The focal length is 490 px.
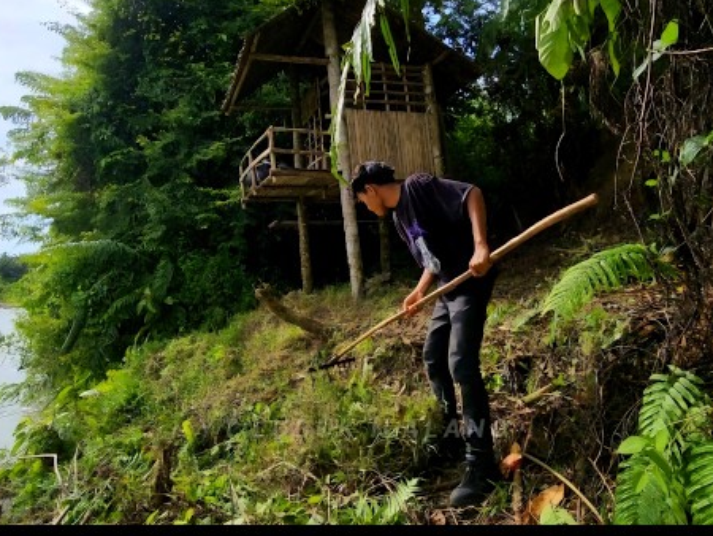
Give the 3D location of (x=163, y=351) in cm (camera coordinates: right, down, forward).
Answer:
(-365, 156, 947)

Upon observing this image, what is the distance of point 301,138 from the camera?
1078 centimetres

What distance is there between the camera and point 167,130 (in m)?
11.8

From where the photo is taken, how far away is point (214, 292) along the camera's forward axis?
35.2ft

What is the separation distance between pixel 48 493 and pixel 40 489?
0.33 meters

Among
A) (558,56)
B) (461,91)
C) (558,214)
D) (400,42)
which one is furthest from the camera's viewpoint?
(461,91)

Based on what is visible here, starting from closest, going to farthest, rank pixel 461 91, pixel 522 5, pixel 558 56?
pixel 558 56 < pixel 522 5 < pixel 461 91

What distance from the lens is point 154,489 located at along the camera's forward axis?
14.0 feet

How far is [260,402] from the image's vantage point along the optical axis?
537 centimetres

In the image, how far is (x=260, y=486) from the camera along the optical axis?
3782 millimetres

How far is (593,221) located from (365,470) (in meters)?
6.86

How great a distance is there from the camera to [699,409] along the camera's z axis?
218cm

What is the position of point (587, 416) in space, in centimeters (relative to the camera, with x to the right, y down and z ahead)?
(130, 83, 284)

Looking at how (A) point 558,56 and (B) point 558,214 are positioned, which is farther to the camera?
(B) point 558,214

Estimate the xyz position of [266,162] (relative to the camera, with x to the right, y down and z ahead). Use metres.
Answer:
(-1.59, -1.87, 8.66)

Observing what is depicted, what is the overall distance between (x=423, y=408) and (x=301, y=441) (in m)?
1.10

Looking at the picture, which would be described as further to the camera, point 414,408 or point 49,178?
point 49,178

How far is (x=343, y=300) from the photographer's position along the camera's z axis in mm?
8823

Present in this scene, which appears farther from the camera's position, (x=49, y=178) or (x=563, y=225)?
(x=49, y=178)

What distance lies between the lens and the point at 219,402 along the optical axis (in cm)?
579

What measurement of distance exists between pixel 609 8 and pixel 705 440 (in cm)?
173

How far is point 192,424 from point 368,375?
2.24 metres

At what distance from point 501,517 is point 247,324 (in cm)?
702
